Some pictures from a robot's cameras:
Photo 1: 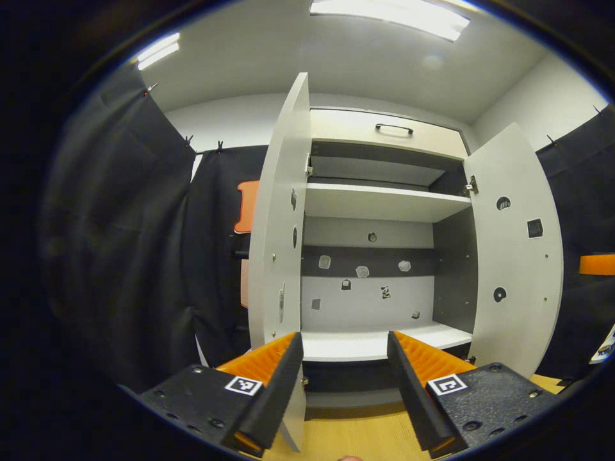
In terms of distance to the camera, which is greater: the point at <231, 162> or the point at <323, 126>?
Between the point at <323, 126> and the point at <231, 162>, the one that lies farther from the camera is the point at <231, 162>.
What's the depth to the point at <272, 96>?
Measured from the camera, the point at <272, 96> is 89.3 cm away.
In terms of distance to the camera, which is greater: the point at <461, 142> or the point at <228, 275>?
Given the point at <461, 142> and the point at <228, 275>, the farther one from the lens is the point at <228, 275>.
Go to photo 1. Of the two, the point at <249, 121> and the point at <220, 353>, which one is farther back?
When the point at <249, 121> and the point at <220, 353> are compared by camera distance, the farther is the point at <249, 121>.
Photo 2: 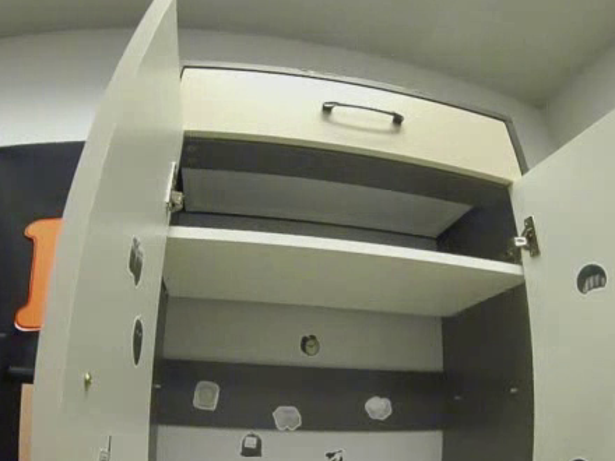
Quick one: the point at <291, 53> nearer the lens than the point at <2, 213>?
no
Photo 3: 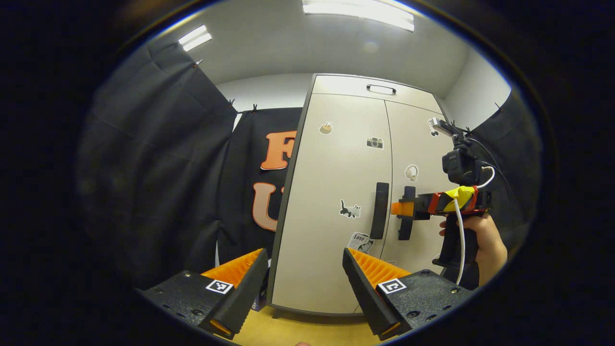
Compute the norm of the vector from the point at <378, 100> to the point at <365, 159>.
The distance of the point at <378, 100> from the point at <365, 159> is about 28.3 cm.
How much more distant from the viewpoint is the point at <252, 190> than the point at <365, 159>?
Along the optical axis, the point at <252, 190> lies beyond the point at <365, 159> by 56.9 cm.
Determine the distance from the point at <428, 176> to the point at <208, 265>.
Going straight from the point at <428, 176> to the point at <208, 265> covers 129.6 cm.
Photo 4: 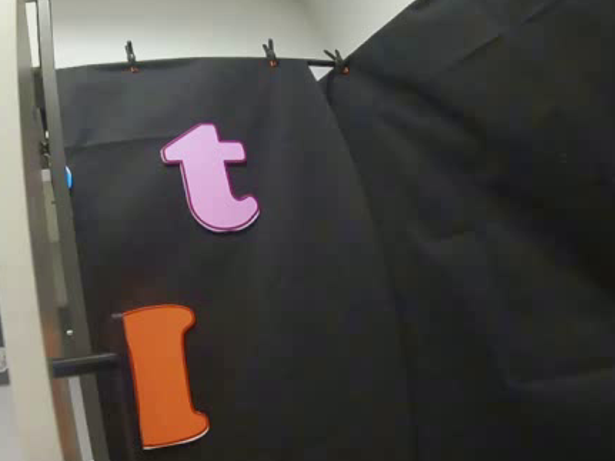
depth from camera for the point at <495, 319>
The point at <495, 319> is at a depth of 89.8 cm.
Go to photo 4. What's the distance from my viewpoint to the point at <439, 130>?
Looking through the camera, the point at <439, 130> is about 103.0 cm away.
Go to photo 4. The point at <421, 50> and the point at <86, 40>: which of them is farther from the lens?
Comparing how far the point at <421, 50> and the point at <86, 40> are from the camera, the farther is the point at <86, 40>.
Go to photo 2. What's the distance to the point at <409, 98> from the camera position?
The range from the camera to the point at <409, 98> is 35.9 cm.
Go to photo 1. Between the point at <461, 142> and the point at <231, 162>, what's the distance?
From the point at <461, 142> to the point at <231, 162> it is 69.9 cm.
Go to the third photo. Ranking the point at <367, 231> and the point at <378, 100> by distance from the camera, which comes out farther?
Depth comparison of the point at <367, 231> and the point at <378, 100>: the farther is the point at <378, 100>.
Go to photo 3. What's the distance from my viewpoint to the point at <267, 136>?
In camera coordinates, the point at <267, 136> has a depth of 105.2 cm.
